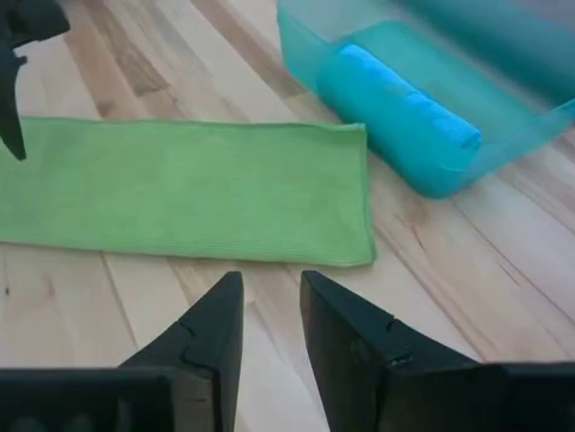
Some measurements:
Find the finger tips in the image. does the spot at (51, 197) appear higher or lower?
Higher.

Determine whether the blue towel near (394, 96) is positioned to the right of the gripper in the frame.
Yes.

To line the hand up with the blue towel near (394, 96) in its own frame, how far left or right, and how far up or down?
12.7 cm right; 3.7 cm up.

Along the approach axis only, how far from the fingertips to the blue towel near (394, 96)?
25.5 cm.

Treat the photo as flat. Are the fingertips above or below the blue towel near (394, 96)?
Below.

